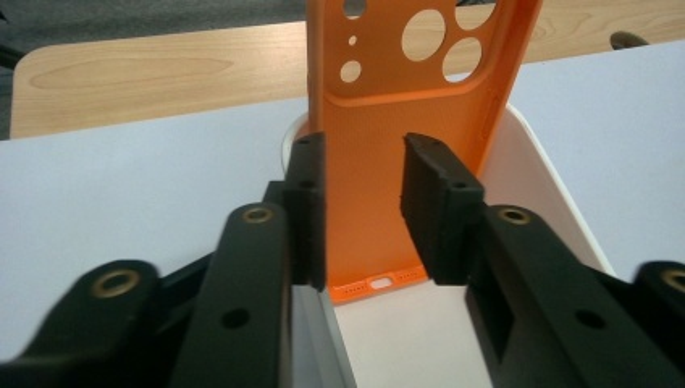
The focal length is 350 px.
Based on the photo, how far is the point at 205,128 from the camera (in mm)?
222

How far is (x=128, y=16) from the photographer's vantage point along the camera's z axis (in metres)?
1.033

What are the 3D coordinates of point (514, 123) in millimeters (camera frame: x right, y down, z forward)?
(68, -28, 138)

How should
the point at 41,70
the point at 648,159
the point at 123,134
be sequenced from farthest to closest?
the point at 648,159
the point at 41,70
the point at 123,134

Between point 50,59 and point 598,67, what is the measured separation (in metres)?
0.440

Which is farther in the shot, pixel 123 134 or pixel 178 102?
pixel 178 102

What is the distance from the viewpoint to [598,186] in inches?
9.81

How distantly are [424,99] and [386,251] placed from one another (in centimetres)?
8.3

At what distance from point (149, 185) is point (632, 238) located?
1.017 ft

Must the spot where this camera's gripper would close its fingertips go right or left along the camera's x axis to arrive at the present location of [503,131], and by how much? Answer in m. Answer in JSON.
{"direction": "right", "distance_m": 0.061}

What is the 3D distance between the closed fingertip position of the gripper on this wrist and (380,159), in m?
0.035

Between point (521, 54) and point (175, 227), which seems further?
point (175, 227)

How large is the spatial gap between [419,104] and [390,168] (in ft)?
0.093

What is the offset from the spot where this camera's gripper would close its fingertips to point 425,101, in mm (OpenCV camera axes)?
(26, -30, 21)

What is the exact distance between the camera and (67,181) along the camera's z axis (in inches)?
7.62

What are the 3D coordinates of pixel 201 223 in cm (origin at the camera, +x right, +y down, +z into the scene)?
(-7.9, 1.6, 19.5)

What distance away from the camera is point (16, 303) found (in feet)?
0.540

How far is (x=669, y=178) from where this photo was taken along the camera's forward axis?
26.3 cm

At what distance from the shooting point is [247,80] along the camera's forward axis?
0.269 meters

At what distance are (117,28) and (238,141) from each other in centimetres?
108.3

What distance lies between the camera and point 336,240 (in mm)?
165

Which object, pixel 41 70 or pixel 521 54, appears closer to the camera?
pixel 521 54

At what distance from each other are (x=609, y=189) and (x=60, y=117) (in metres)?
0.383

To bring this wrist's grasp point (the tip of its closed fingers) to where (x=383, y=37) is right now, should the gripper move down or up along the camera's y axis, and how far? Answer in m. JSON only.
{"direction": "up", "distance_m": 0.046}

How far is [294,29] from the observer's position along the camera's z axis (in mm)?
300

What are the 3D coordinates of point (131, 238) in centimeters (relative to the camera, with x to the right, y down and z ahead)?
(-11.2, 2.4, 18.6)

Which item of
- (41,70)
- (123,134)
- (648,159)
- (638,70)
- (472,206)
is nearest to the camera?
(472,206)
